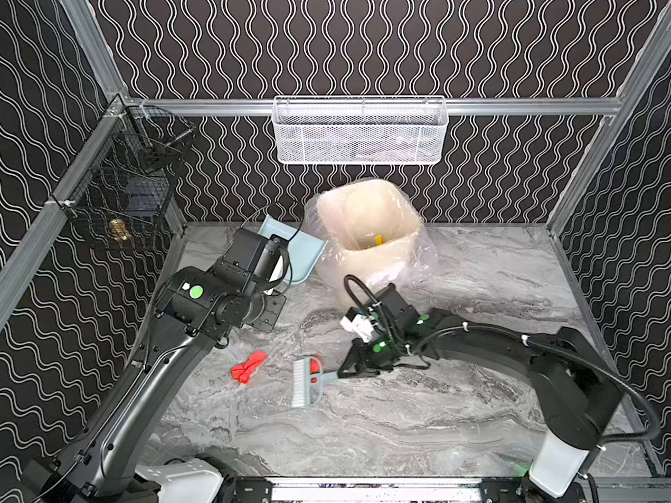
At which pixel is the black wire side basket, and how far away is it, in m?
(125, 191), 0.932 m
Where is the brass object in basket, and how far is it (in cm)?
(119, 228), 83.2 cm
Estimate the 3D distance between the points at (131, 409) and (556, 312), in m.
1.002
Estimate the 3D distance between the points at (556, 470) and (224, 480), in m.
0.525
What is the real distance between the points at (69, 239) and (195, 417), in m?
0.451
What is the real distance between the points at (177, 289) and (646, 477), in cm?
95.8
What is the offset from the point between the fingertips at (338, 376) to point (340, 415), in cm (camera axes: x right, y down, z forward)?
0.4, 9.7, 3.4
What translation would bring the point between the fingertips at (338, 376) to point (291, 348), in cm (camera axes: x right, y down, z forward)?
-12.0, -2.9, 13.9
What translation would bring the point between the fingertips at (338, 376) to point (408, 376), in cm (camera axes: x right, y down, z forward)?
16.1, 2.6, 9.0
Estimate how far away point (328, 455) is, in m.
0.820
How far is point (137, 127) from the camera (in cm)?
98.1
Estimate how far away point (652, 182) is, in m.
0.860
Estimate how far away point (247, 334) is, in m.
0.996
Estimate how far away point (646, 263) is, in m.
0.869
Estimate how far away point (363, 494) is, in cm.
77.3
